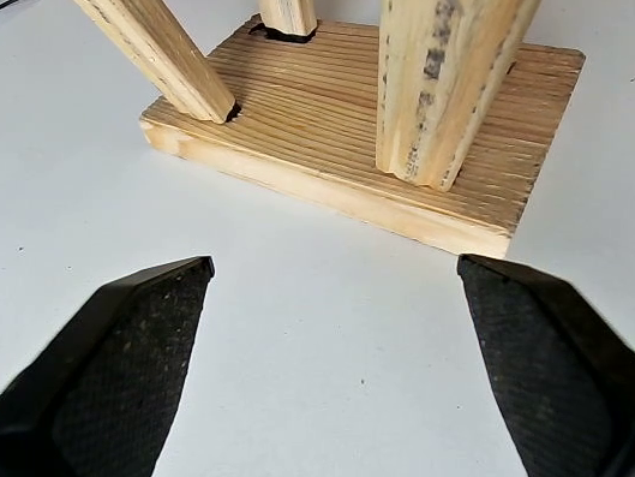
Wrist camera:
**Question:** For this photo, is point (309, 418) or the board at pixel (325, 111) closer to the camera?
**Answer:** Point (309, 418).

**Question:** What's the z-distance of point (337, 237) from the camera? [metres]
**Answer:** Approximately 0.197 m.

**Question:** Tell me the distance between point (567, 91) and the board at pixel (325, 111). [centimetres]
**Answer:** Approximately 12.7 cm.

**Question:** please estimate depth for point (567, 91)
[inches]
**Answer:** Approximately 7.3 in.

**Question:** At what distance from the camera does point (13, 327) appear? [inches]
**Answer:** Approximately 7.9 in.

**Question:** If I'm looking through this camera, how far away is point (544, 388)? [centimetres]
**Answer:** Approximately 6.2 cm.

